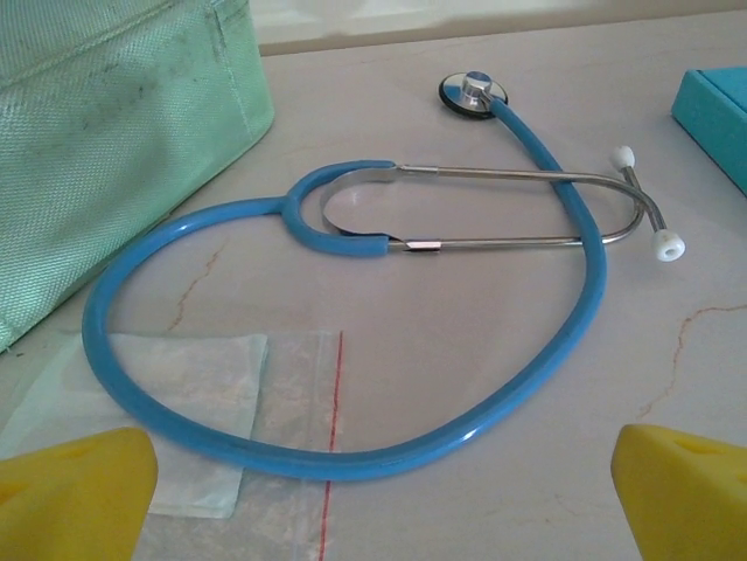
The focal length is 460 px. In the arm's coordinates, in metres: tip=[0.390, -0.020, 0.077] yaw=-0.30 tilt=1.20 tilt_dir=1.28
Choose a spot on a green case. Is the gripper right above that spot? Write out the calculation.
Green case: at (133, 98)
Spot straight below the gripper: (387, 535)
Gap right in the picture ≈ -0.108 m
Gap up in the picture ≈ 0.157 m
Picture right, in the arm's axes = (cos(yaw), sin(yaw)) = (cos(-0.30), sin(-0.30)) = (0.955, -0.296)
Picture up, in the arm's axes = (-sin(yaw), cos(yaw)) = (0.296, 0.955)
Move = gap right × picture right + gap up × picture up = -0.108 × (0.955, -0.296) + 0.157 × (0.296, 0.955) = (-0.057, 0.182) m
New position = tip + move = (0.390, -0.020) + (-0.057, 0.182) = (0.333, 0.162) m
Distance to move = √((-0.057)² + 0.182²) = 0.191 m
Lined up (within 0.02 m)? 0.191 ≥ 0.02, so no
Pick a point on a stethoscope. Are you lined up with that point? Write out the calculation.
Stethoscope: at (470, 94)
Spot straight below the gripper: (387, 535)
Gap right in the picture ≈ 0.059 m
Gap up in the picture ≈ 0.250 m
Picture right, in the arm's axes = (cos(yaw), sin(yaw)) = (cos(-0.30), sin(-0.30)) = (0.955, -0.296)
Picture up, in the arm's axes = (-sin(yaw), cos(yaw)) = (0.296, 0.955)
Move = gap right × picture right + gap up × picture up = 0.059 × (0.955, -0.296) + 0.250 × (0.296, 0.955) = (0.130, 0.221) m
New position = tip + move = (0.390, -0.020) + (0.130, 0.221) = (0.520, 0.201) m
Distance to move = √(0.130² + 0.221²) = 0.256 m
Lined up (within 0.02 m)? 0.256 ≥ 0.02, so no
